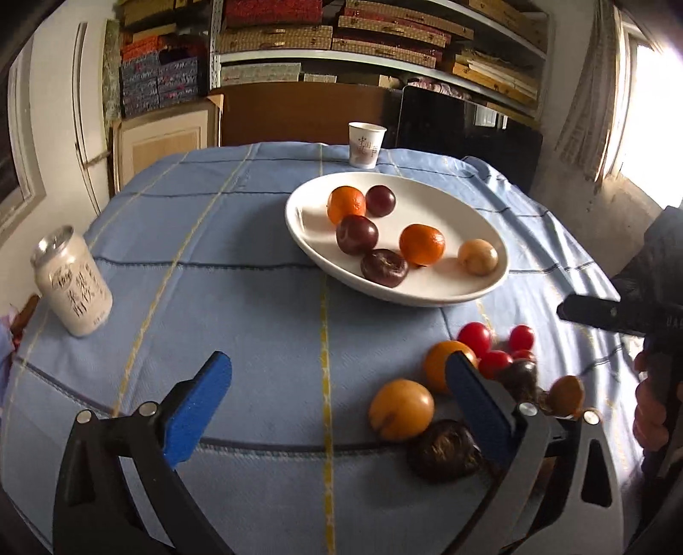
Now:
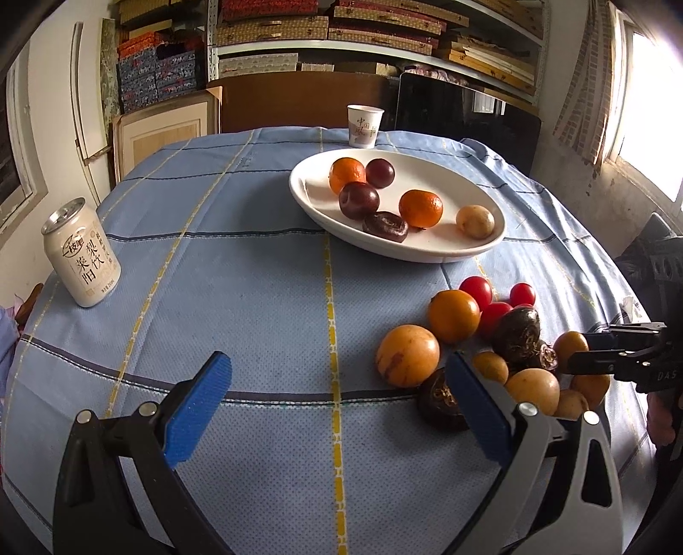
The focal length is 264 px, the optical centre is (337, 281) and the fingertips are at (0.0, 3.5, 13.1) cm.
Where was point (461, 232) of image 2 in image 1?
[462, 268]
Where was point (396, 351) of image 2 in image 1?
[389, 410]
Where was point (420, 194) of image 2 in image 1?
[422, 229]
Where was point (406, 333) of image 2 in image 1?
[400, 391]
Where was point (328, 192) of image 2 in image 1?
[326, 222]
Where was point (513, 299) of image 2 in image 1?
[511, 344]
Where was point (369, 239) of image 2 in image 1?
[366, 284]
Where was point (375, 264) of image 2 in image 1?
[372, 307]
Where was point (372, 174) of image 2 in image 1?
[373, 202]
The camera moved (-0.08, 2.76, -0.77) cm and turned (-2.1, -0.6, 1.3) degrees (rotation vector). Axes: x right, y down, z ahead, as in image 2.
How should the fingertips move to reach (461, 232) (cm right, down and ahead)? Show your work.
Match in image 1: (462, 268)
Lens distortion: too large to triangulate
Estimated depth: about 26.6 cm
Right of the camera: about 13.7 cm
Down from the camera: about -5.4 cm
Offset = (right, down, depth) - fingertips = (13.7, -5.4, 26.6) - (0.0, 3.5, 13.1) = (13.7, -8.9, 13.5) cm
Is that point where the fingertips would close? no
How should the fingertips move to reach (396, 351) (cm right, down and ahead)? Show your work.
Match in image 1: (389, 410)
Lens distortion: too large to triangulate
Estimated depth: about 14.5 cm
Right of the camera: about 3.4 cm
Down from the camera: about 4.0 cm
Offset = (right, down, depth) - fingertips = (3.4, 4.0, 14.5) - (0.0, 3.5, 13.1) = (3.4, 0.5, 1.4) cm
Is that point where the fingertips would close? maybe
